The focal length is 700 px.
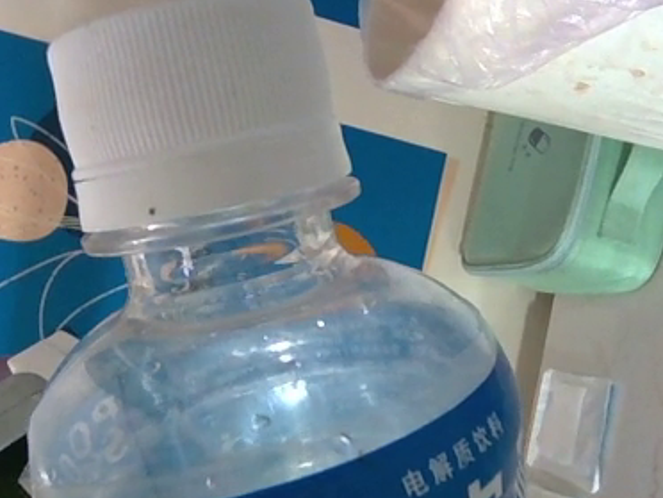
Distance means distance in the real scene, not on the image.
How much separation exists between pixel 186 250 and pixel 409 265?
2.336 feet

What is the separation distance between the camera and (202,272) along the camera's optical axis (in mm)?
76

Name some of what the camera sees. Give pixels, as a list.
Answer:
- small clear plastic block [567, 431]

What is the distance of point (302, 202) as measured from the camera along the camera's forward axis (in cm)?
7.9

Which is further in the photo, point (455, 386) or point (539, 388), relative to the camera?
point (539, 388)

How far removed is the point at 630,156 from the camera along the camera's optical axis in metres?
0.576

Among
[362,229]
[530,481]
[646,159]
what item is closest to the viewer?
[646,159]

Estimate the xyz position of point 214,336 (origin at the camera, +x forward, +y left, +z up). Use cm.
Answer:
(7.1, 1.2, -0.9)

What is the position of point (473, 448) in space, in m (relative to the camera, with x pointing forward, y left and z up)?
(0.067, -0.014, -0.019)

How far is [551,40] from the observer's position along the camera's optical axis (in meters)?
0.309

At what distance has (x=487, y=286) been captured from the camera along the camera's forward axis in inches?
31.33

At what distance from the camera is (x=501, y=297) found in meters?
0.799

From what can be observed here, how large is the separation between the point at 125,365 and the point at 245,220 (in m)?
0.020

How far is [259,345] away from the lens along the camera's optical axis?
0.229 ft

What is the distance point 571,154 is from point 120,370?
1.929ft

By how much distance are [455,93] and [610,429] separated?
37.4 cm

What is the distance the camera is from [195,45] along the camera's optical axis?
0.245ft

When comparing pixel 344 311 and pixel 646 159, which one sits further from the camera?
pixel 646 159
